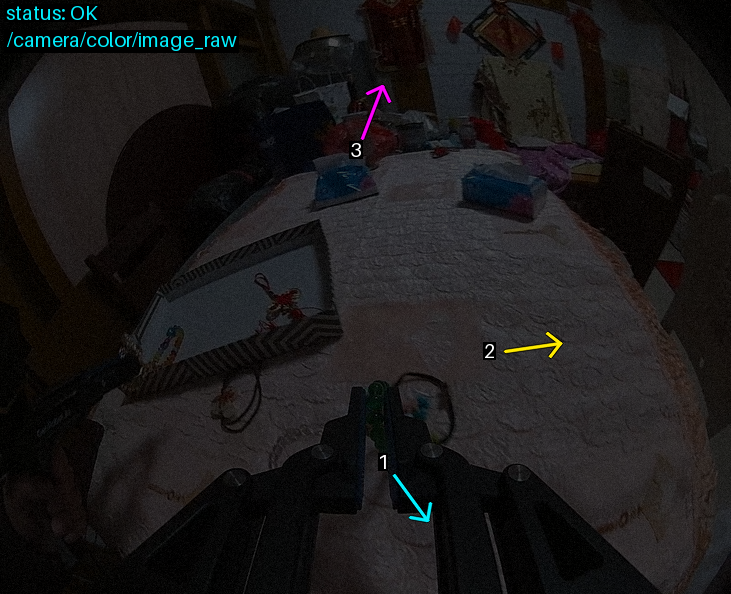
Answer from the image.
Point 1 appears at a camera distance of 0.149m.
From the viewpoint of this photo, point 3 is 1.930m away.
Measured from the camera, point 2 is 0.217m away.
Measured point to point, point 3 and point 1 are 2.953m apart.
